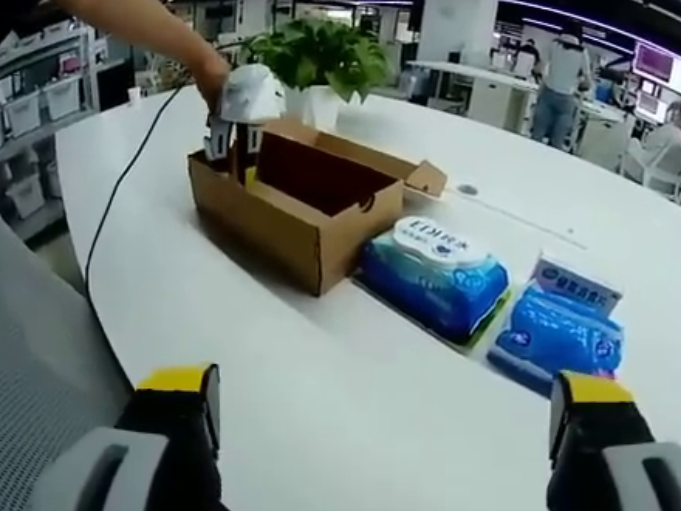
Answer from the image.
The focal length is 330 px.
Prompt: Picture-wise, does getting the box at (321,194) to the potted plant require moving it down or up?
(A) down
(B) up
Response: B

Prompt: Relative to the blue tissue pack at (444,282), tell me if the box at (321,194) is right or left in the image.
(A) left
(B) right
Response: A

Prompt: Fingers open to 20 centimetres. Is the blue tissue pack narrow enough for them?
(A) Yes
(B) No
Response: A

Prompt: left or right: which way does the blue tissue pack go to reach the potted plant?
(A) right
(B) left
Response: B

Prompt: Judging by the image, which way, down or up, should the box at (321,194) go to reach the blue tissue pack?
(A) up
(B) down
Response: B

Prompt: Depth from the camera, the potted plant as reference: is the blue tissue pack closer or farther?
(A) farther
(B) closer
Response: B

